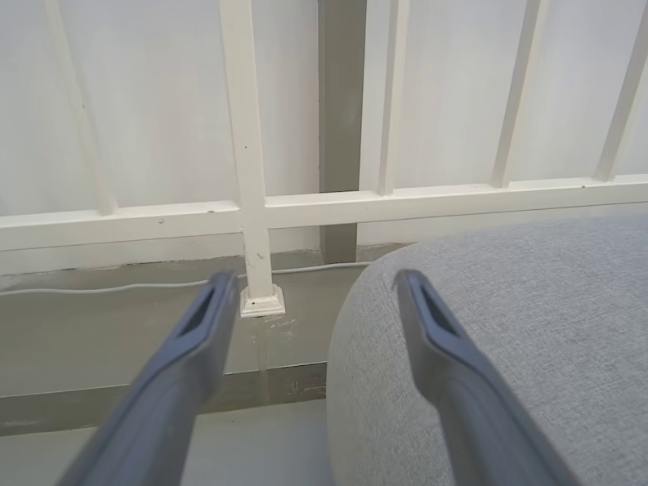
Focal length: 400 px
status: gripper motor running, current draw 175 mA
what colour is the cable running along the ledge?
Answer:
the cable is white.
For the log: distance between the seat at pixel 596,350 and the white railing at pixel 252,203?
Answer:
Roughly 45.9 cm
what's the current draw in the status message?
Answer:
175 mA
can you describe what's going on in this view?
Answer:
two gripper fingers reach into the view from the bottom, with a rounded, fabric-covered object on the right. behind them is a railing with upright bars, and a thin cable runs along a ledge beneath it.
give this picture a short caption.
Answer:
a gripper beside a rounded fabric surface in front of a metal railing.
